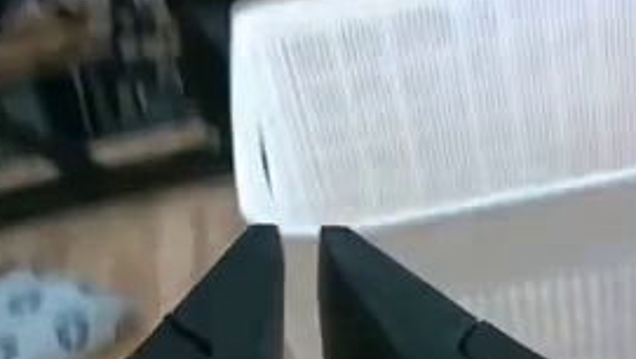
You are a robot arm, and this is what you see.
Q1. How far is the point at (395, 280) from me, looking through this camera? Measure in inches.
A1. About 3in.

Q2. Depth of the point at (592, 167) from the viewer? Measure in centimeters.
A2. About 49cm.

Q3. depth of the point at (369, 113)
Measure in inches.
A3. About 18in.

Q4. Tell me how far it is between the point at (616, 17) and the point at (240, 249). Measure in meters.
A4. About 0.42m.

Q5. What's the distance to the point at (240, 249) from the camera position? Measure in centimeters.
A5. About 10cm.

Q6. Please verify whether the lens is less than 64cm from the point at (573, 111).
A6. Yes.

